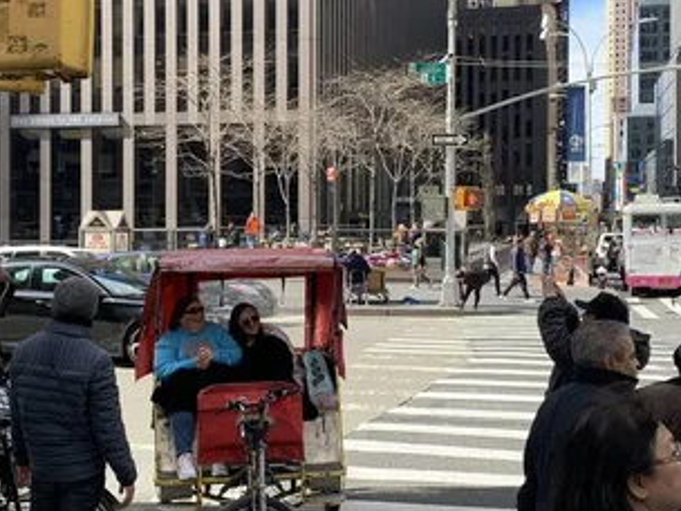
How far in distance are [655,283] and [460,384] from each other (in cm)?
1861

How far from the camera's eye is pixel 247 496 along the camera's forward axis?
5713 mm

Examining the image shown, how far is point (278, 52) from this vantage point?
6517 centimetres

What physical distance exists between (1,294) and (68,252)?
16.9m

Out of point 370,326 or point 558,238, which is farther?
point 558,238

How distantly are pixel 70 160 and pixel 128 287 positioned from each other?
56.4m

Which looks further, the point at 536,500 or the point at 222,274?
the point at 222,274

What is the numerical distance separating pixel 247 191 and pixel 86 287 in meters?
63.6

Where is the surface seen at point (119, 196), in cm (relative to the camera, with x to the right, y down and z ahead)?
(-1520, -409, 7046)

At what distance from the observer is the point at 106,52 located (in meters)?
68.2

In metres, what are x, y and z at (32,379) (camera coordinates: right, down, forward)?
(-1.43, 0.57, 4.76)

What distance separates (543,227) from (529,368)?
2230 centimetres

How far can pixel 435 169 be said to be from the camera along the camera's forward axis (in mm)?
63334

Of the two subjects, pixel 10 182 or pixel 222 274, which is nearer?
pixel 222 274

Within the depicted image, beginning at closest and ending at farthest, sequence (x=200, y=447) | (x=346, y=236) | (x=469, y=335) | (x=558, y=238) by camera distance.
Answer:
1. (x=200, y=447)
2. (x=469, y=335)
3. (x=558, y=238)
4. (x=346, y=236)

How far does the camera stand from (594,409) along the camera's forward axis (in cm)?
237

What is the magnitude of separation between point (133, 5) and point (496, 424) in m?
61.2

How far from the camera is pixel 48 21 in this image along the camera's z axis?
4583mm

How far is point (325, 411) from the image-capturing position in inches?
282

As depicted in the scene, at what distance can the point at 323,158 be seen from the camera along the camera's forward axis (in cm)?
5743

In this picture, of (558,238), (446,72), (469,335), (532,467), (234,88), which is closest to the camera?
(532,467)

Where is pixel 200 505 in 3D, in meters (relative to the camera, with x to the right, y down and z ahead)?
(-0.93, 1.66, 6.89)

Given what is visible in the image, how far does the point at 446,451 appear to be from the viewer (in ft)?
32.9
